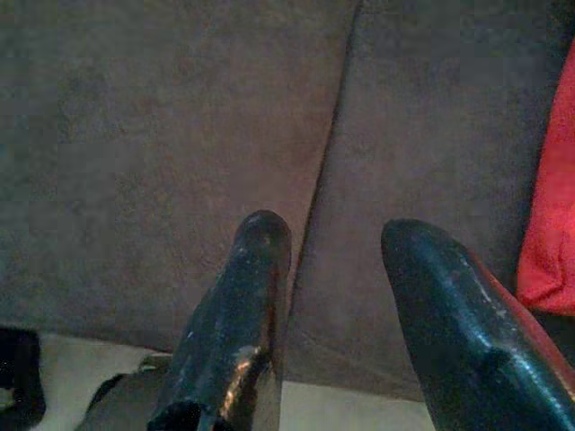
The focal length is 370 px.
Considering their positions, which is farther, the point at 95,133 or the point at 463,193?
the point at 463,193

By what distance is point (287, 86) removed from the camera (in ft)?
0.753

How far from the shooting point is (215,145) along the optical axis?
216 mm

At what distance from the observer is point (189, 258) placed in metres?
0.218

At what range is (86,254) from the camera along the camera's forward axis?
0.207m

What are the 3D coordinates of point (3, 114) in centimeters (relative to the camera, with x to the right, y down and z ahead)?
(-15.3, -5.0, 19.3)

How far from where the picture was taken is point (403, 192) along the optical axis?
235 millimetres

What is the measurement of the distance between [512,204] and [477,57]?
10.2cm

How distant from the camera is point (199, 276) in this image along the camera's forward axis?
22.1cm

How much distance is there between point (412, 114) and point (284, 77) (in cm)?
8.8

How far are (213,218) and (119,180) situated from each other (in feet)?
0.187

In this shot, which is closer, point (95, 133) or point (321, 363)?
point (95, 133)

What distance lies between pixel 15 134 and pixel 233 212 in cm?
12.4

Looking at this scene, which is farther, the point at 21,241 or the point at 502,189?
the point at 502,189

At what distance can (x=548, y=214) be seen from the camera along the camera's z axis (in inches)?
8.64

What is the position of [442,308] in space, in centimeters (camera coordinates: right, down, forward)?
(2.8, 1.8, 6.5)

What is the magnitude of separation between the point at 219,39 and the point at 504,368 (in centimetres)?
22.0

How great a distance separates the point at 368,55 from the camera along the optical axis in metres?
0.246

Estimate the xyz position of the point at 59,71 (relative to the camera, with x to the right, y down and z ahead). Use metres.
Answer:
(-0.126, -0.076, 0.198)

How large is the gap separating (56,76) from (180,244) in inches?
4.49

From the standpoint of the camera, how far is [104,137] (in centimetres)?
20.2
